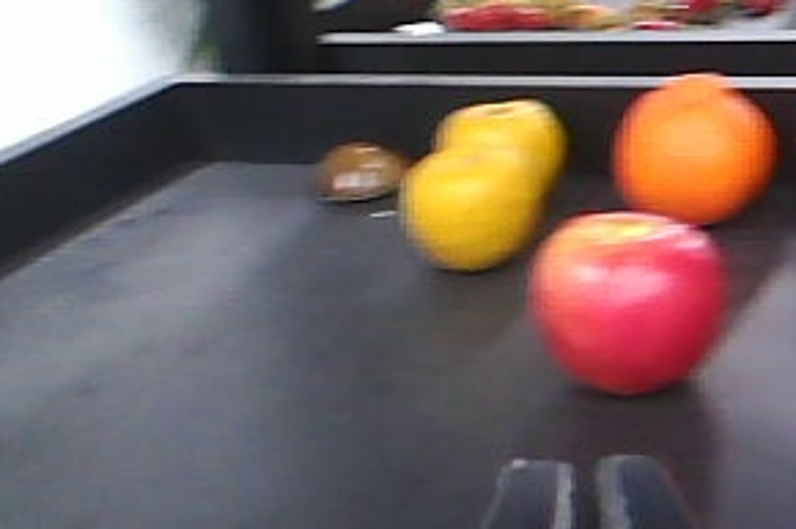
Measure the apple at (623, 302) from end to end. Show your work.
Real size ≈ 9.6 cm
Edge pixels: (531, 302), (723, 302)
Apparent size = 723 - 531 = 192 px
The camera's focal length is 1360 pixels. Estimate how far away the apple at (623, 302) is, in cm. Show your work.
Depth = focal length · real size / apparent size = 1360 · 9.6 / 192 = 68.0 cm
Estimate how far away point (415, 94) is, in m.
1.013
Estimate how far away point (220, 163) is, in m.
1.104
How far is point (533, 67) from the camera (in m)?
1.075
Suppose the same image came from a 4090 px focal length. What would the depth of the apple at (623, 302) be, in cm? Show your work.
Depth = focal length · real size / apparent size = 4090 · 9.6 / 192 = 204.5 cm
